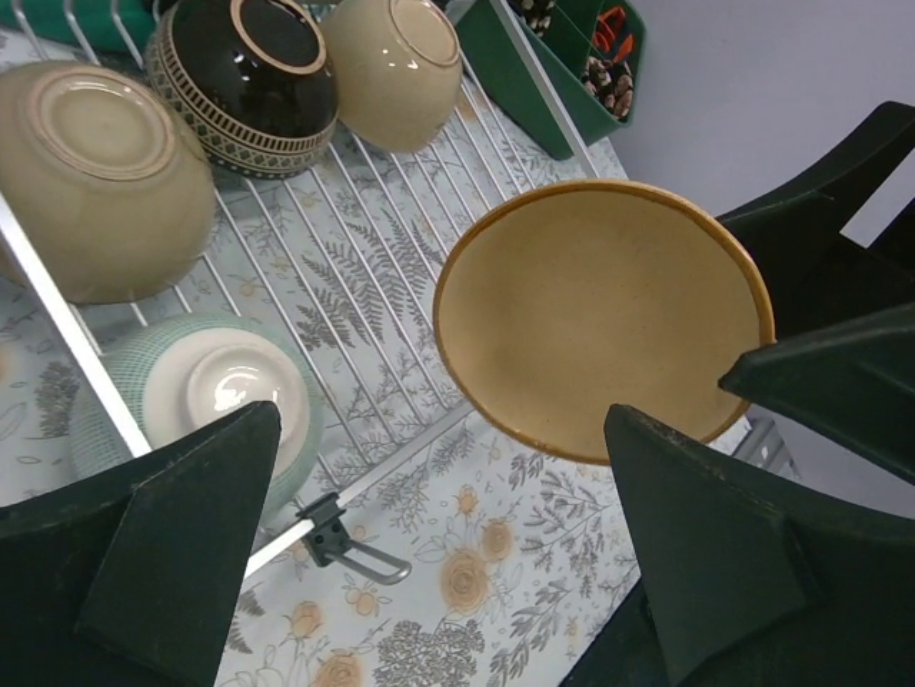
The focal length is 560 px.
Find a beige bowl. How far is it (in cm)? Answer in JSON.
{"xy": [589, 296], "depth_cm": 19.7}
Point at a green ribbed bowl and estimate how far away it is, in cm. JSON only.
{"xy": [96, 444], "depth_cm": 22.1}
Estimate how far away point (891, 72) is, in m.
0.547
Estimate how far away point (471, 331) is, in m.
0.209
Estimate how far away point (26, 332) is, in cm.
27.7
